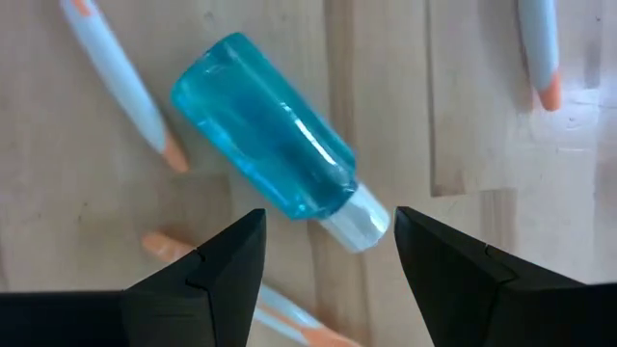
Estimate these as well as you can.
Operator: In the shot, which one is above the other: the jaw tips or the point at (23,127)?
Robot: the point at (23,127)
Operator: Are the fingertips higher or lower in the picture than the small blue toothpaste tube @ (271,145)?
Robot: lower
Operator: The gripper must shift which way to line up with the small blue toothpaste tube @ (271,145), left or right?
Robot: left
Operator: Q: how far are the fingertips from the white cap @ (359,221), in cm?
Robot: 1.2 centimetres
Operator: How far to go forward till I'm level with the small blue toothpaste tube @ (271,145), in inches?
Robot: 0.4 inches
